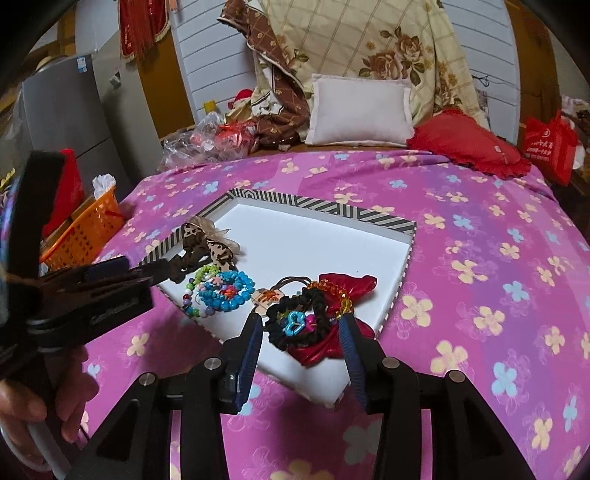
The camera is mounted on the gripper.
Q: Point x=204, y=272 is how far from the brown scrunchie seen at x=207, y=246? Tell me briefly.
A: The estimated distance from point x=204, y=272 to the brown scrunchie seen at x=207, y=246 is 4.3 cm.
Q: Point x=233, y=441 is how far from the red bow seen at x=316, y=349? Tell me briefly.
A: The estimated distance from point x=233, y=441 to the red bow seen at x=316, y=349 is 11.0 cm.
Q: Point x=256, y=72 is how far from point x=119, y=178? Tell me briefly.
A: The estimated distance from point x=256, y=72 to point x=119, y=178 is 103.2 cm.
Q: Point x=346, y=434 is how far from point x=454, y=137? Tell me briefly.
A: The estimated distance from point x=346, y=434 to point x=454, y=137 is 74.1 cm.
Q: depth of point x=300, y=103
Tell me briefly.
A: Point x=300, y=103 sits 76.3 cm from the camera.
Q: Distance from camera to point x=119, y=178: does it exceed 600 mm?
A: Yes
